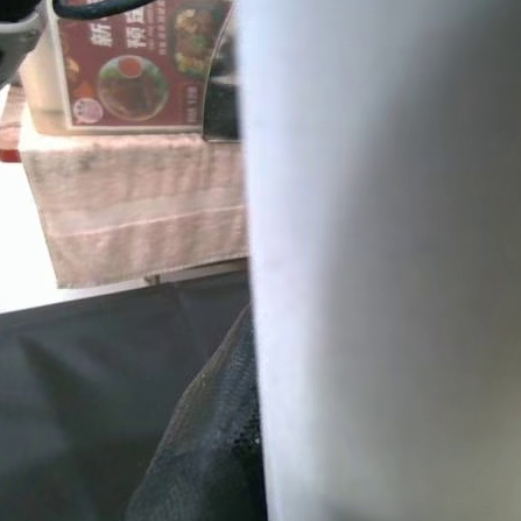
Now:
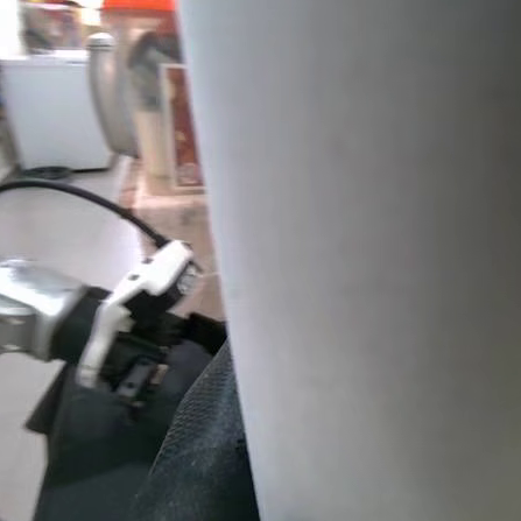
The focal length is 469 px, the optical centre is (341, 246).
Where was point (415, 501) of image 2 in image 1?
out of view
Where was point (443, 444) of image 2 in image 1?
out of view
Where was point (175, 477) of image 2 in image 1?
on the gripper
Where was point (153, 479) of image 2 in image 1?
on the gripper
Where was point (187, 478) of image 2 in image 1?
on the gripper
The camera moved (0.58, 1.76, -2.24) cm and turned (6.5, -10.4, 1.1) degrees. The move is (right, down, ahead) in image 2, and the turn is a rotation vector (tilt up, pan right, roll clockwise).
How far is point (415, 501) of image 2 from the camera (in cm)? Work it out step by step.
In image 1: out of view, so can't triangulate
Depth ≈ 5.9 cm
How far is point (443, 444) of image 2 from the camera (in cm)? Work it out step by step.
In image 1: out of view, so can't triangulate
Depth ≈ 5.5 cm
